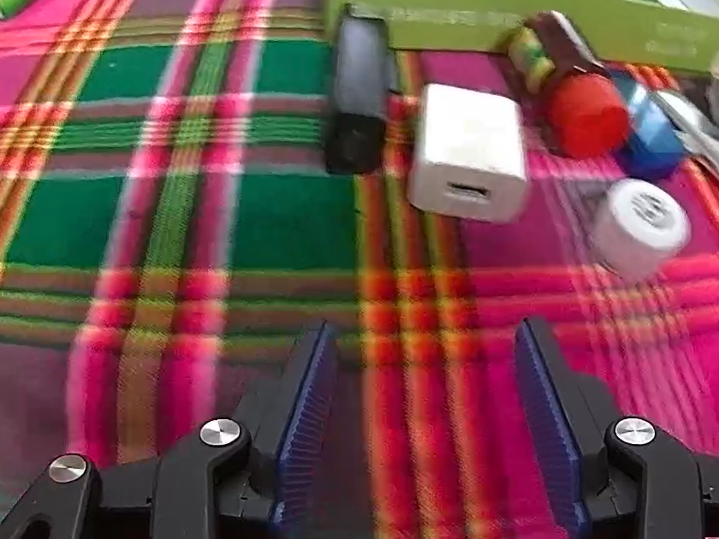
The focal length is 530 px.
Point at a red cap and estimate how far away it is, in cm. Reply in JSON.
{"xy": [567, 90], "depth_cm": 17.4}
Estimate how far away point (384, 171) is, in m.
0.169
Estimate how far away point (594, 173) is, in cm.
18.3
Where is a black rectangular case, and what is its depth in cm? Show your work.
Location: (355, 92)
Edges: (331, 92), (388, 99)
Size in the image = √((388 - 331)² + (99 - 92)²) = 57 px
Actual size ≈ 1.7 cm
Depth = focal length · actual size / size in the image = 530 · 1.7 / 57 = 15.8 cm
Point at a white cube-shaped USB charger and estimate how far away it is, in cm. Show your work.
Location: (468, 154)
Edges: (414, 146), (526, 162)
Size in the image = √((526 - 414)² + (162 - 146)²) = 113 px
Actual size ≈ 3.3 cm
Depth = focal length · actual size / size in the image = 530 · 3.3 / 113 = 15.5 cm
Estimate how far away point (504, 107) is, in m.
0.170
